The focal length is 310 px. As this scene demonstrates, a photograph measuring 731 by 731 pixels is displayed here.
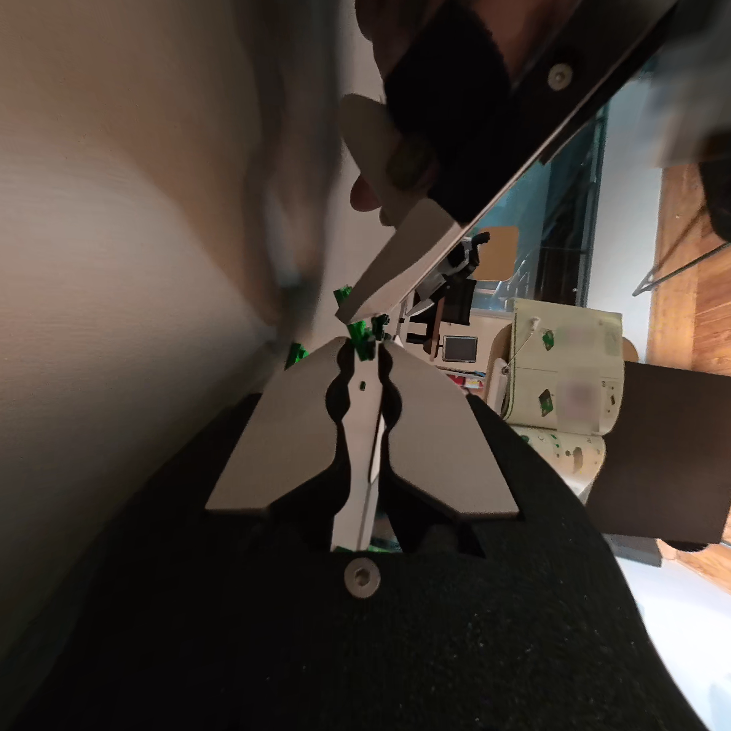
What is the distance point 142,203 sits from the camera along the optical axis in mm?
61

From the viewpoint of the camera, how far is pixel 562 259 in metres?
3.907

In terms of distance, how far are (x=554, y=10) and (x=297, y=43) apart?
0.078 metres

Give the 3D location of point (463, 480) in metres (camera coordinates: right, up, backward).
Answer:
(0.022, -0.026, -0.069)

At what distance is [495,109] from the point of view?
8.0cm

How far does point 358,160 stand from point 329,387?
0.076 m

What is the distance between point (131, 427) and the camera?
6.6 cm

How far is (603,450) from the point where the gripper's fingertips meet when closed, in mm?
509

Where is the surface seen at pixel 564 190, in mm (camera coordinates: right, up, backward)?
(2602, 2289, -4004)

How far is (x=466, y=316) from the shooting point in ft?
9.356

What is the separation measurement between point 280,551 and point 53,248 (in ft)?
0.206

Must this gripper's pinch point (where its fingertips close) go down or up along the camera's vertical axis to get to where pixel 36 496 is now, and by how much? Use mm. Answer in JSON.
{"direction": "down", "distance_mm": 32}

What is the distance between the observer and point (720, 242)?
312.7 centimetres

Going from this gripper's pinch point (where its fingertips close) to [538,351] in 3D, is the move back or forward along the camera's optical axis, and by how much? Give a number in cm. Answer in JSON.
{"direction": "forward", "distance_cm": 30.7}

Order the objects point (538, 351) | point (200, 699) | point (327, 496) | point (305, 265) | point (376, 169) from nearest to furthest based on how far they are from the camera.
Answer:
1. point (200, 699)
2. point (327, 496)
3. point (376, 169)
4. point (305, 265)
5. point (538, 351)

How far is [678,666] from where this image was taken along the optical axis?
2042 mm

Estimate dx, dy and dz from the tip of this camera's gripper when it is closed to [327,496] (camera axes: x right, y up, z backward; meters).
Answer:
(-0.009, -0.040, 0.073)

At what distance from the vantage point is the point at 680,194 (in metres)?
3.539

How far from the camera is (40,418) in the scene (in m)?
0.050

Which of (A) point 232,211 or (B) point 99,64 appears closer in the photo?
(B) point 99,64

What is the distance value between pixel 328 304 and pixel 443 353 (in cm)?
298.7

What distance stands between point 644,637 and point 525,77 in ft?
0.370

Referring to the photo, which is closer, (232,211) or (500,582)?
(500,582)

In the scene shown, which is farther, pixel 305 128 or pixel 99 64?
pixel 305 128

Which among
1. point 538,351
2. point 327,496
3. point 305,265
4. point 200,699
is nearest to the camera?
point 200,699

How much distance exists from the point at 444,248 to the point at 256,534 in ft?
0.302

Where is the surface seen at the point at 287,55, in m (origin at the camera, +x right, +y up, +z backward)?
(-0.025, 0.100, -0.099)
